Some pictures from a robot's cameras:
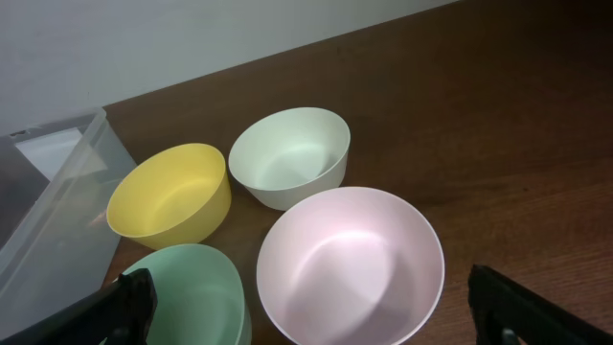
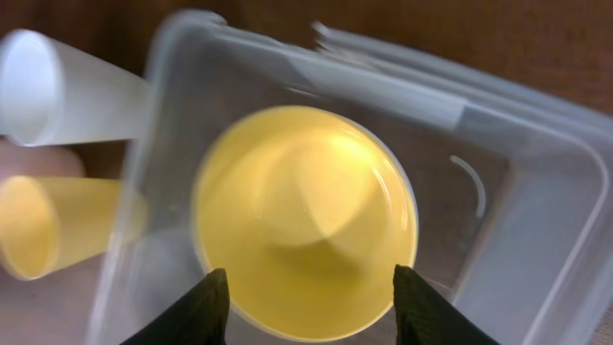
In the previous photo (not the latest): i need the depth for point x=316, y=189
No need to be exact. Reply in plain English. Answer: Roughly 10 in.
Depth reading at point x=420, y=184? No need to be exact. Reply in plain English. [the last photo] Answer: Point x=420, y=184 sits about 8 in away.
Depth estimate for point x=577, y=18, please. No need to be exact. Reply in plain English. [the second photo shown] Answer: It's roughly 6 in from the lens.
